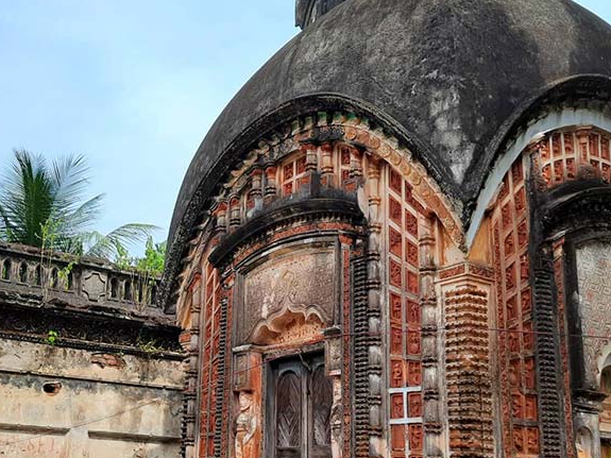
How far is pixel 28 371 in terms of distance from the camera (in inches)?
335

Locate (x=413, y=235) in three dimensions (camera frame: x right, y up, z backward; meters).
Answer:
(0.82, -0.05, -6.37)

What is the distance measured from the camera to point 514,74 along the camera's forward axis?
6509 millimetres

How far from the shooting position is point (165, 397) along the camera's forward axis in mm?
9620

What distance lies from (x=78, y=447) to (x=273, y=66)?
463cm

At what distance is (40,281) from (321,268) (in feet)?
12.3

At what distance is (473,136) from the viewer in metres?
6.11

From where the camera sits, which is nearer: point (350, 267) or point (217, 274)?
point (350, 267)

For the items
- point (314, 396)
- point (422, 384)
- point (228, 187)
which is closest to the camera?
point (422, 384)

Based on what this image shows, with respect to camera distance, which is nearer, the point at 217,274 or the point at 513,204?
the point at 513,204

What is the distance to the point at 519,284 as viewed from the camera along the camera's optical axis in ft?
20.1

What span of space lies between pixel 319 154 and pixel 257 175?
2.88ft

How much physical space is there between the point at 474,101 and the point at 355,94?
105cm

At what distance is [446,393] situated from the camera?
577 centimetres

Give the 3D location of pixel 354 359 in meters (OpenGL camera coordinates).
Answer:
(0.37, -1.02, -6.35)

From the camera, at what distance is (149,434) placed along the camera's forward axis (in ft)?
30.7

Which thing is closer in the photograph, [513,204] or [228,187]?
[513,204]

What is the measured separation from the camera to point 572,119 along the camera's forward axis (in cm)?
684

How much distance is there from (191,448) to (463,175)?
3.99m

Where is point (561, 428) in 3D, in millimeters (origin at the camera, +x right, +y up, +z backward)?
(1810, -1427, -5939)

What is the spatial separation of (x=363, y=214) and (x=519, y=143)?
1272 mm

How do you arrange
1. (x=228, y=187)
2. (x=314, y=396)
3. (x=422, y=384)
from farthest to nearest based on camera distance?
(x=228, y=187)
(x=314, y=396)
(x=422, y=384)

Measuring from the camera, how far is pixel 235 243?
7.80 metres
